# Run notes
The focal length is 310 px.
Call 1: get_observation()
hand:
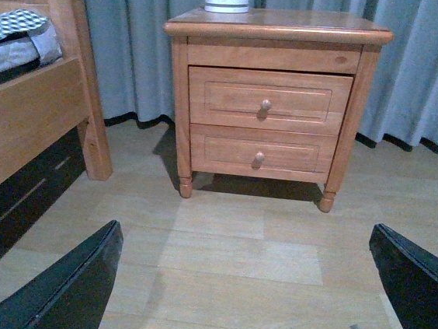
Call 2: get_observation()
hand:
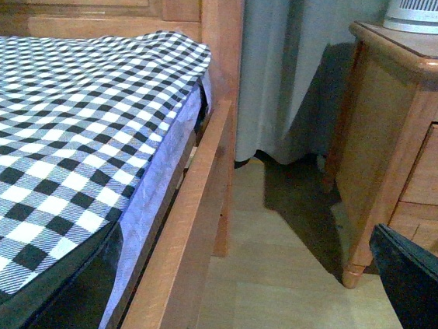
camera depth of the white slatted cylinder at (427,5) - 21.8 inches.
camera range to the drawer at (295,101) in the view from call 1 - 28.1 inches.
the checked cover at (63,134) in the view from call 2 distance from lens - 7.8 inches.
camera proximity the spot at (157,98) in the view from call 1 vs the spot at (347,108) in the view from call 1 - The spot at (347,108) in the view from call 1.
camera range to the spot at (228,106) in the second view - 18.3 inches.
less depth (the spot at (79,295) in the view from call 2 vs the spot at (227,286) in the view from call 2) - The spot at (79,295) in the view from call 2.
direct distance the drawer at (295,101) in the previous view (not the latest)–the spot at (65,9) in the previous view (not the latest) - 22.4 inches.
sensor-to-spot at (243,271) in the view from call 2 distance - 27.2 inches.
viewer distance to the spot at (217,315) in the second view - 23.8 inches.
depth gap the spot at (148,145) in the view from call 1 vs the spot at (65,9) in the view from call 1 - 18.6 inches.
